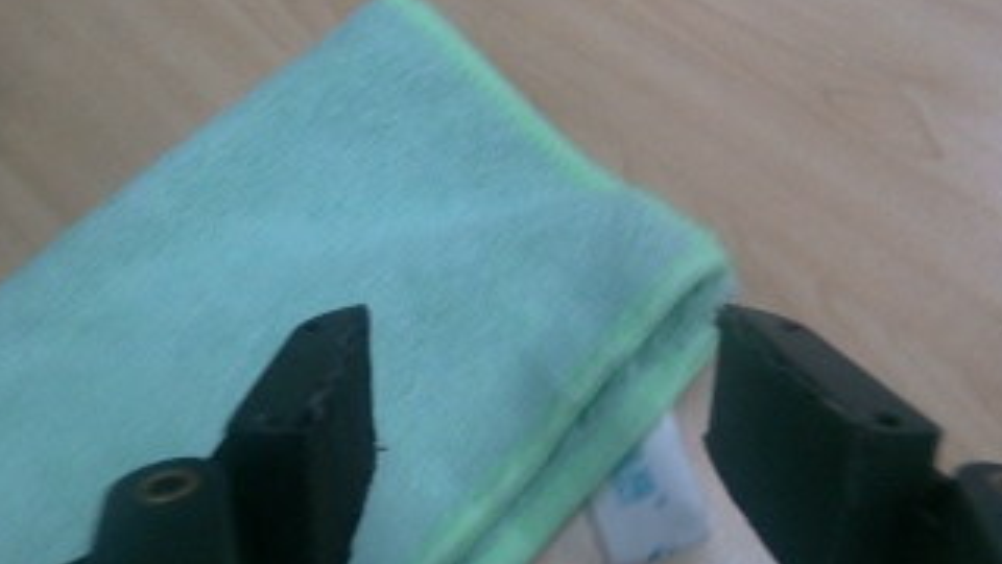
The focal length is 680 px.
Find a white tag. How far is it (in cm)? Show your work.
Pixel: (649, 506)
Edge pixels: (592, 517), (693, 475)
Size in the image = √((693 − 592)² + (517 − 475)²) = 109 px
Physical size ≈ 2.1 cm
Depth = focal length × physical size ÷ size in the image = 680 × 2.1 ÷ 109 = 13.1 cm
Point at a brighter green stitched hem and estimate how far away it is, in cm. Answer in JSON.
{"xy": [583, 170], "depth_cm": 15.8}
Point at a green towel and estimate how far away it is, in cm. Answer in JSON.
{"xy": [380, 186], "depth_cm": 15.8}
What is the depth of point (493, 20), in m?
0.191
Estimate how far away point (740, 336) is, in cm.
9.1
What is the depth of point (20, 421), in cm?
14.1
